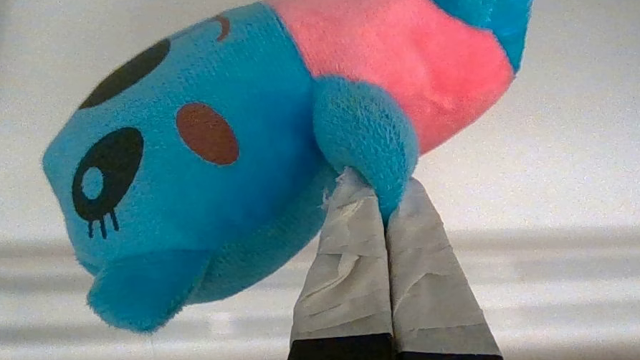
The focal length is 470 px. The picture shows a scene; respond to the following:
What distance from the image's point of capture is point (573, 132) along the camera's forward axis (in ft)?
1.520

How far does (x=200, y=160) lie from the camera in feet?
0.430

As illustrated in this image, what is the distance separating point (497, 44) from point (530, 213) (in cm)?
32.3

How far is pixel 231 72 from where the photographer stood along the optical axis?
0.137 metres

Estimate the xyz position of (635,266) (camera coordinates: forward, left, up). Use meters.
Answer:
(0.423, -0.293, -0.080)

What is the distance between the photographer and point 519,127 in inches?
18.07

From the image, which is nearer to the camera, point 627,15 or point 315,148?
point 315,148

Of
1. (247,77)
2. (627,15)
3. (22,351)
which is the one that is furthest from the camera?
(627,15)

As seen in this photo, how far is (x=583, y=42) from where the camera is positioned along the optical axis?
50.8 cm

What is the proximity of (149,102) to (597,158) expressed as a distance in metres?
0.454

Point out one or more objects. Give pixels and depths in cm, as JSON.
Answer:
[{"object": "blue-and-pink soft toy", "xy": [261, 130], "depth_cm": 13.5}]

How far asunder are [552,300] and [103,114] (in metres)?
0.399

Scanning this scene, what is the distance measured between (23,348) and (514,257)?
410 millimetres

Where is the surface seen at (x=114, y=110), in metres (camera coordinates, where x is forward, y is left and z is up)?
(0.137, 0.059, 0.020)

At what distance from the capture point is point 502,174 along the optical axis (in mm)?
438

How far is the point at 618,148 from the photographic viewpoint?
1.515ft

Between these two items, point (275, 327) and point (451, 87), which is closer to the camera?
point (451, 87)

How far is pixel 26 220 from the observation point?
1.254 ft
